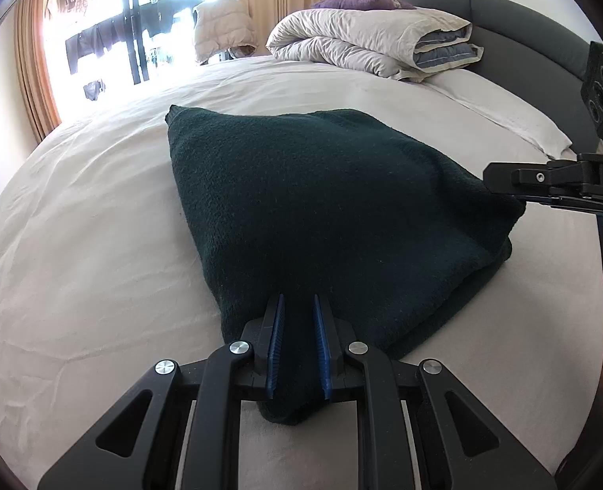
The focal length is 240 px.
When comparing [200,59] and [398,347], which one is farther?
[200,59]

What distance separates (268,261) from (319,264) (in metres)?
0.026

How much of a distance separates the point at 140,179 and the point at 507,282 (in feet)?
1.217

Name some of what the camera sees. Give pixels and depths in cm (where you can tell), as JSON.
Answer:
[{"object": "dark green garment", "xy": [336, 221], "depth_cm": 13.4}, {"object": "white bed sheet", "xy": [87, 242]}, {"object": "folded quilt", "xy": [367, 40], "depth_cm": 63.8}, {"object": "grey headboard", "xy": [522, 35]}]

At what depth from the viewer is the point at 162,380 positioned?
0.055 meters

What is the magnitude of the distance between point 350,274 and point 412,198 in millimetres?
75

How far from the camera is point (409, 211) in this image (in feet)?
0.489

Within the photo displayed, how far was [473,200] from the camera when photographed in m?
0.152

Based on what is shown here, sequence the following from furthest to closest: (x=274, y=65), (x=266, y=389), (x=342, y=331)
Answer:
(x=274, y=65) → (x=342, y=331) → (x=266, y=389)

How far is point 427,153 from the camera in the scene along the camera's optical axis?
182 mm

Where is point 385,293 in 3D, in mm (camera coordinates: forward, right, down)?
(122, 44, 26)

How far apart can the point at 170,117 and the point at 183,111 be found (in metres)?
0.030

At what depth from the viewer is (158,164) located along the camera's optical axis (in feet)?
0.779

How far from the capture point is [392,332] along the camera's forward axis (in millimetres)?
110

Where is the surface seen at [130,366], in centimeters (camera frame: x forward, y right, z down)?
(10.1, -9.8, 7.1)

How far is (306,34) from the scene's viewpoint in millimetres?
820

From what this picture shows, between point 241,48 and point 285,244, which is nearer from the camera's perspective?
point 285,244

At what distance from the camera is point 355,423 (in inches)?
3.70
